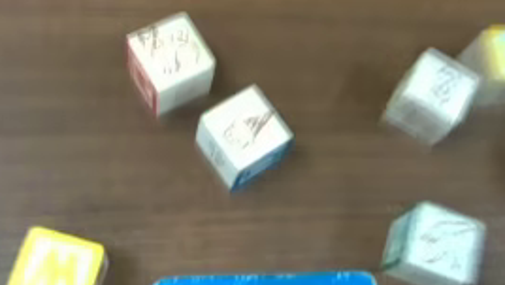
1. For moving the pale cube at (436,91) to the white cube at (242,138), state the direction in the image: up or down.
down
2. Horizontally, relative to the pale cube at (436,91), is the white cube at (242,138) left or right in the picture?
left
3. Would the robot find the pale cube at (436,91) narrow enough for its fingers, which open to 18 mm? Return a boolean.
false
